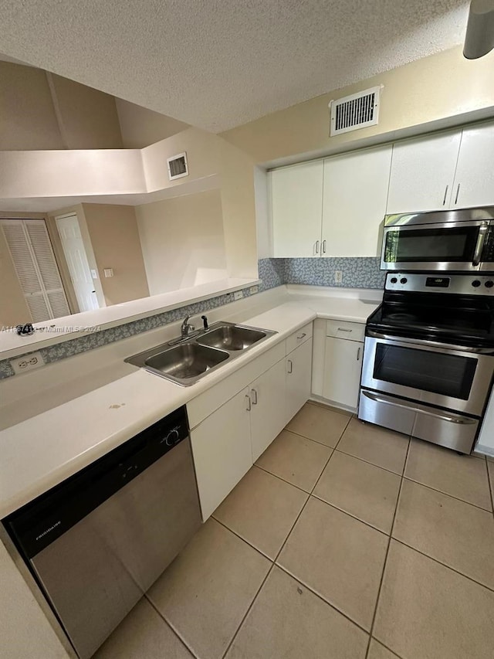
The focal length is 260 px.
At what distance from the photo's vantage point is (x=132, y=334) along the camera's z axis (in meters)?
1.56

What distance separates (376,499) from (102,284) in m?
4.20

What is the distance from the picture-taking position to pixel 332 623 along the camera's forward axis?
3.66 ft

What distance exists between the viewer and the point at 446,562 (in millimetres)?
1291

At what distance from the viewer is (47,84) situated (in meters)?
3.37

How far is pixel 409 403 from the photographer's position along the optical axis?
1.92 metres

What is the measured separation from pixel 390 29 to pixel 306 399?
239 cm

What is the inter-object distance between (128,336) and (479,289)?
2.23 m

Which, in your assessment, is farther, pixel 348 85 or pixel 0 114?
pixel 0 114

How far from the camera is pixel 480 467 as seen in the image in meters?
1.76

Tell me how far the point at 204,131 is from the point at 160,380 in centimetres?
229

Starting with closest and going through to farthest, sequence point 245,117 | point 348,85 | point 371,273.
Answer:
1. point 348,85
2. point 245,117
3. point 371,273

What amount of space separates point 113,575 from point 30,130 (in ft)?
15.4

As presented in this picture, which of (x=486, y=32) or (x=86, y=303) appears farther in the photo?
(x=86, y=303)

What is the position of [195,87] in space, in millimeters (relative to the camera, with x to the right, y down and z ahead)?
(-309, -1455, 1589)

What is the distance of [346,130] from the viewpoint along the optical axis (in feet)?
5.62

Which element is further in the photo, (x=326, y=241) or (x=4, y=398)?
(x=326, y=241)

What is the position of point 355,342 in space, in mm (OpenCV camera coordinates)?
(859, 104, 2090)

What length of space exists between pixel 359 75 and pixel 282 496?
8.54 feet

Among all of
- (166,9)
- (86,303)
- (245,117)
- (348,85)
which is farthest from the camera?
(86,303)

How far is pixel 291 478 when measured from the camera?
1779mm

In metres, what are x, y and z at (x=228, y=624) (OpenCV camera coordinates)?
(-0.08, 1.26, 1.13)

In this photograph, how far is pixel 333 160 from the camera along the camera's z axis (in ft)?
6.41
